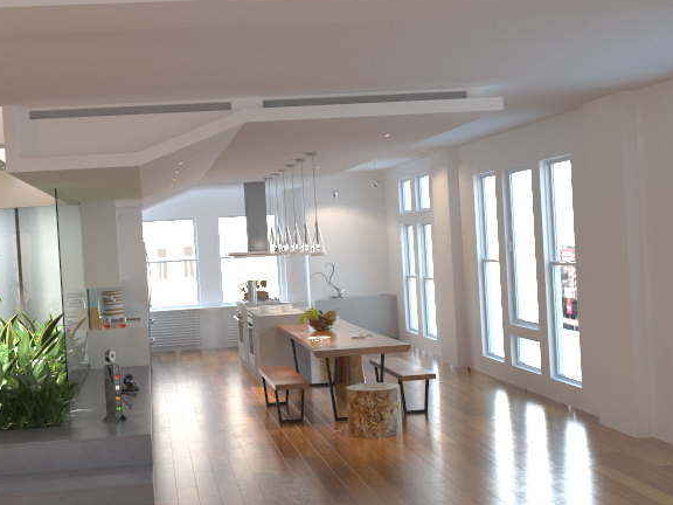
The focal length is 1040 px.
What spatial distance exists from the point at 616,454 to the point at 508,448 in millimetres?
801

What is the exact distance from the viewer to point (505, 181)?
11402 millimetres

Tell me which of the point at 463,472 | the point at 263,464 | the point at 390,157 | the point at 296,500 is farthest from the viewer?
the point at 390,157

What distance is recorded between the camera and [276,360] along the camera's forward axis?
12140mm

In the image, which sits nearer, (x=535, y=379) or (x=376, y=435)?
(x=376, y=435)

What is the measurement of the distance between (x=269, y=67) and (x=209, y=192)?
10621 mm

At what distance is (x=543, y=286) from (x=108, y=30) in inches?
262

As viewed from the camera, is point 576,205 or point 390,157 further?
point 390,157

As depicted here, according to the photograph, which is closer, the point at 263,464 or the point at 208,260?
the point at 263,464

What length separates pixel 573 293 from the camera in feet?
32.5

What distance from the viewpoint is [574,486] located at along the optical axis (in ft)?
22.6

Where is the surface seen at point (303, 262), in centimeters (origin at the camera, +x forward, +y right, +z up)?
(1702, -55, -16)

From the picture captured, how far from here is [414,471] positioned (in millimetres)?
7489

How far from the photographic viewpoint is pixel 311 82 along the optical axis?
6.63 m

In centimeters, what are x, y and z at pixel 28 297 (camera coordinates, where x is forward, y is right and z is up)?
(1204, -365, -53)

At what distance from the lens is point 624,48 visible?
6189 mm

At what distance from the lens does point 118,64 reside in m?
5.50

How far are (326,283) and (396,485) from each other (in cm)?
962

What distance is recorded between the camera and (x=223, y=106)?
715 centimetres

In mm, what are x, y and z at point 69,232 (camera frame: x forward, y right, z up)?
(9823, -2573, 198)

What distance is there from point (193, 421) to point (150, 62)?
521 centimetres

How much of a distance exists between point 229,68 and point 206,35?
975 millimetres

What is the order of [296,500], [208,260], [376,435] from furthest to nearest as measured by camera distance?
1. [208,260]
2. [376,435]
3. [296,500]
